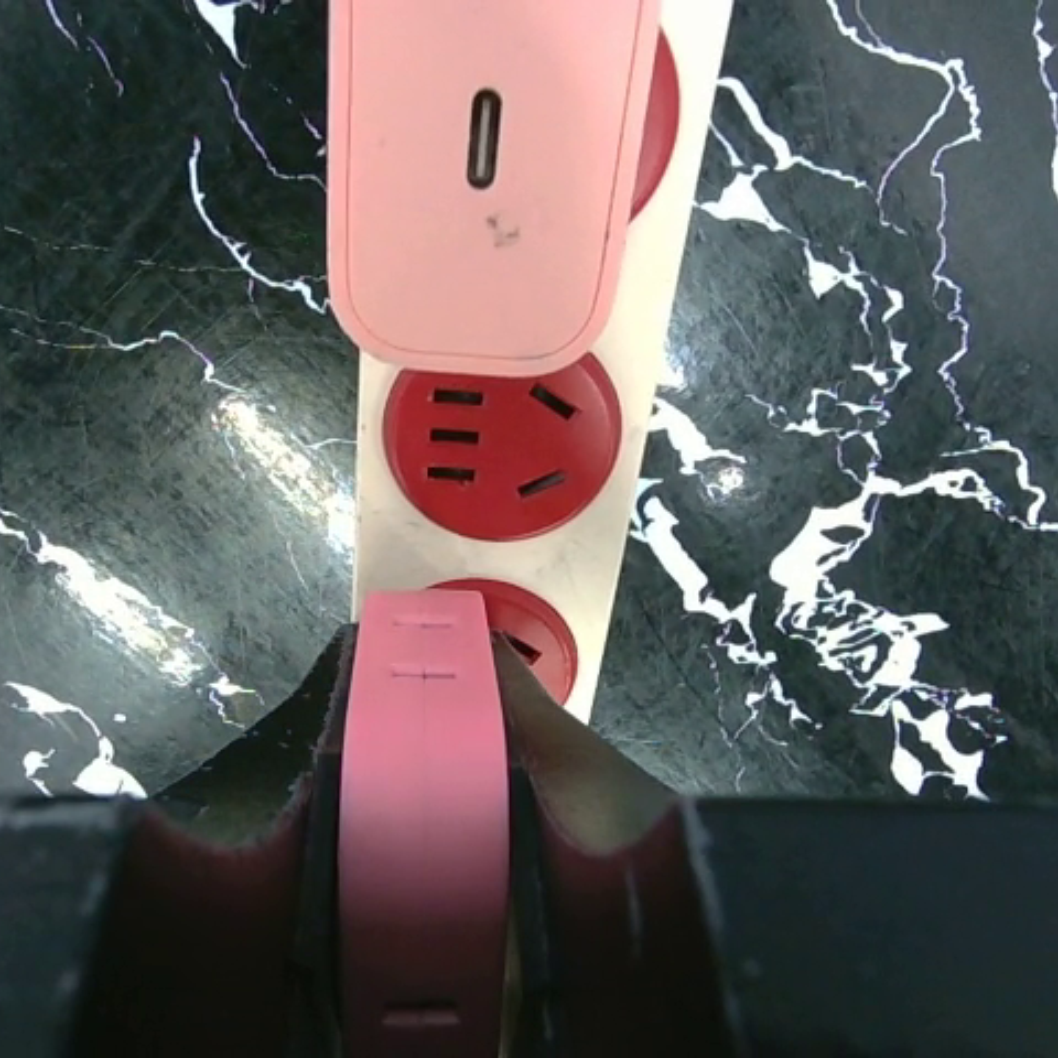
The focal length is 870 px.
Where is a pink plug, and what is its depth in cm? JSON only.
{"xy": [424, 880], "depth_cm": 8.2}
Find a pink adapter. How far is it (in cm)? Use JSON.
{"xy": [479, 177], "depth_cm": 7.8}
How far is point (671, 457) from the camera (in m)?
0.167
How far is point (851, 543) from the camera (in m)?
0.174
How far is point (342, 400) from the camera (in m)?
0.164
